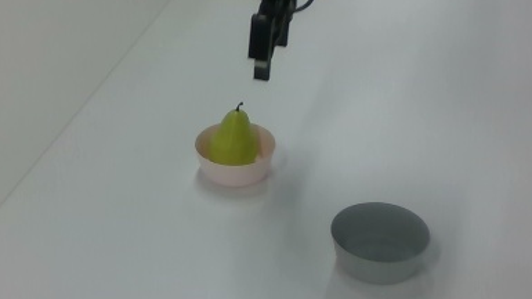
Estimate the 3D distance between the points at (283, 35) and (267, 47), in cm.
12.5
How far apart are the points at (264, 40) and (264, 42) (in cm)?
0.2
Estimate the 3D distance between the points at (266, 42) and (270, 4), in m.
0.05
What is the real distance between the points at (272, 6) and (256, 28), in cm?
3.8
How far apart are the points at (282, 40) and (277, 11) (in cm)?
11.6
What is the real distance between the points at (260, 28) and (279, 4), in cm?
5.0
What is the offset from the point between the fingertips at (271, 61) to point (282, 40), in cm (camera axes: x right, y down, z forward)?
1.9, -3.3, 2.4
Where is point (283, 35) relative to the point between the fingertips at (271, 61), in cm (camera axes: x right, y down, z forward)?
2.0, -3.9, 1.8
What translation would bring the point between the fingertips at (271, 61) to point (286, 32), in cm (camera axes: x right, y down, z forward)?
2.3, -4.2, 1.3
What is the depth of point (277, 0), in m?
1.06
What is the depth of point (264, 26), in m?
1.06
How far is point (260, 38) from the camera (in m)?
1.06
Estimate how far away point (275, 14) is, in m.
1.07
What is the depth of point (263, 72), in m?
1.11
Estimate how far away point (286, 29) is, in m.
1.17
